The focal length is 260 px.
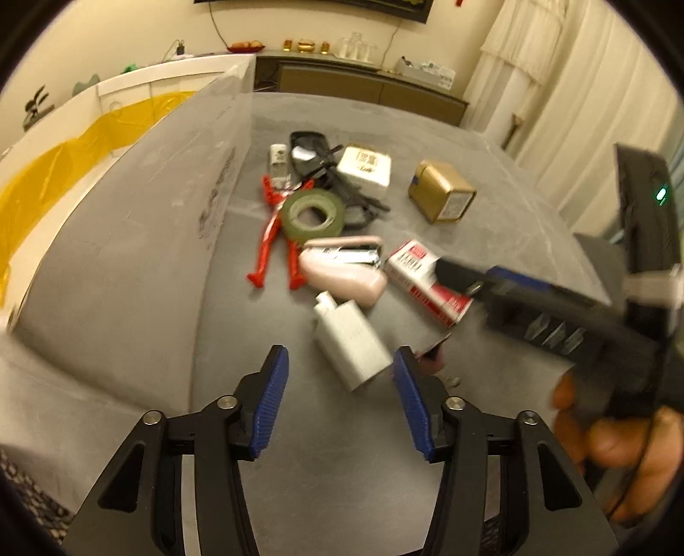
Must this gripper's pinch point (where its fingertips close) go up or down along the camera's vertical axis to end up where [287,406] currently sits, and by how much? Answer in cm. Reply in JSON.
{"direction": "down", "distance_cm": 3.5}

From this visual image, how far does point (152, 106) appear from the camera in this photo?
203mm

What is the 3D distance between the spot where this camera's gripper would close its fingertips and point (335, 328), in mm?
14

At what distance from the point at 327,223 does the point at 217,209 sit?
84mm

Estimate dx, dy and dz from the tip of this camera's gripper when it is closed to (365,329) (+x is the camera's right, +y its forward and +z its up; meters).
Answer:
(0.015, 0.012, 0.010)

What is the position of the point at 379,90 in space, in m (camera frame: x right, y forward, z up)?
(0.230, 1.177, 1.086)

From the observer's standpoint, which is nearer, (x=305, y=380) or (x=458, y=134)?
(x=305, y=380)

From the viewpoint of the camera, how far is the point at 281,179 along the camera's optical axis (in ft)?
0.774

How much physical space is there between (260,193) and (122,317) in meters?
0.197

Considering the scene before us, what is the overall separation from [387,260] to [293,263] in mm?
71

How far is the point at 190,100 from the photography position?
8.8 cm

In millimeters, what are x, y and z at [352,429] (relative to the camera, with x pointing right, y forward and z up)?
(8, 135, -84)

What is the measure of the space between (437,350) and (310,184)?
18.2cm

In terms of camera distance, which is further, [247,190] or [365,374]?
[247,190]

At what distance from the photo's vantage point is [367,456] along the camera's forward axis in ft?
0.416

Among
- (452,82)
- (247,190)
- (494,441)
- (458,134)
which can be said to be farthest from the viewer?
(452,82)

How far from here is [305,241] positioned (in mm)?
183

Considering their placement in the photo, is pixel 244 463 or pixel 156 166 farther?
pixel 244 463

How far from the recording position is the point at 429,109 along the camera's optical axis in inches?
50.82

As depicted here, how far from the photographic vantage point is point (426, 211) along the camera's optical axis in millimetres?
255

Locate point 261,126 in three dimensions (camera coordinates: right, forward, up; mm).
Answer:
(-112, 325, 229)

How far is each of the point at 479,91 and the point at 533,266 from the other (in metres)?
1.670

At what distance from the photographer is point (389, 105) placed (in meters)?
1.267

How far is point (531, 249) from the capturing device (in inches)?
11.18

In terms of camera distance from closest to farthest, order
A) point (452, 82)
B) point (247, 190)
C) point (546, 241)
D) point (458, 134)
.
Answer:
point (247, 190) < point (546, 241) < point (458, 134) < point (452, 82)

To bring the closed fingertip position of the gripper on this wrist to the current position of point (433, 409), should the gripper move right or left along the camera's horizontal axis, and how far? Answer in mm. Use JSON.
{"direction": "right", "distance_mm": 30}

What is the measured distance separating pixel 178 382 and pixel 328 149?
24.8 centimetres
